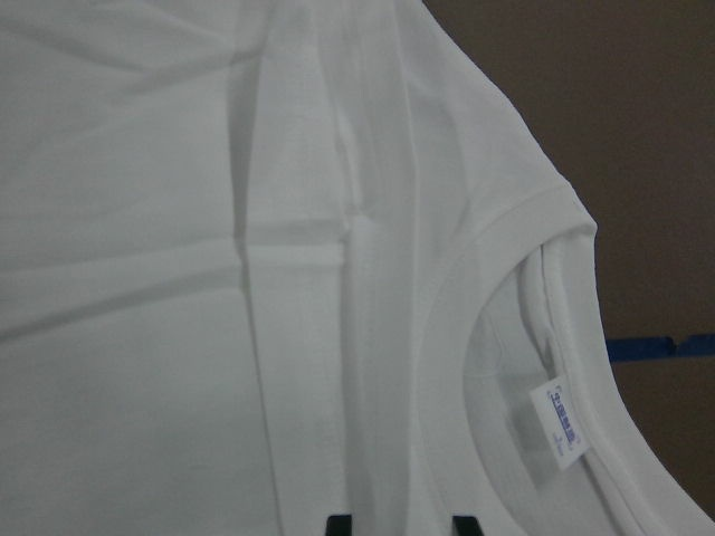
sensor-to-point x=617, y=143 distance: 26.6 centimeters
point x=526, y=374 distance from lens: 20.7 centimeters
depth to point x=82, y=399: 16.2 centimeters
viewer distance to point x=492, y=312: 21.2 centimeters
